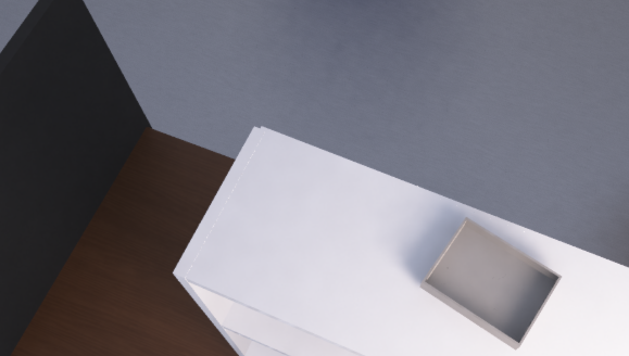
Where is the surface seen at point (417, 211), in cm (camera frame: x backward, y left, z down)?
(-67.2, -10.3, 3.3)

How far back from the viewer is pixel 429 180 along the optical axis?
80.53 inches

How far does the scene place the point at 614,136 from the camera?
6.824 ft

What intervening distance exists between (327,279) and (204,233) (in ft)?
0.42

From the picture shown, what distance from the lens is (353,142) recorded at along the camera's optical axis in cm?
211.3

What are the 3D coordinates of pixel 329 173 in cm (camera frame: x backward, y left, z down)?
(-69.4, -1.6, -0.5)

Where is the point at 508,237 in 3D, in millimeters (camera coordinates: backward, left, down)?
(-655, -190, 58)

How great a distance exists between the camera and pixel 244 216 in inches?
26.71

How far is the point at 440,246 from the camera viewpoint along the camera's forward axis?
0.66 m

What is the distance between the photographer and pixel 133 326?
1.26 m

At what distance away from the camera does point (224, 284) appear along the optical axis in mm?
649

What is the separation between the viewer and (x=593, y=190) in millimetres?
2006

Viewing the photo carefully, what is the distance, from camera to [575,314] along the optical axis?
2.033 ft
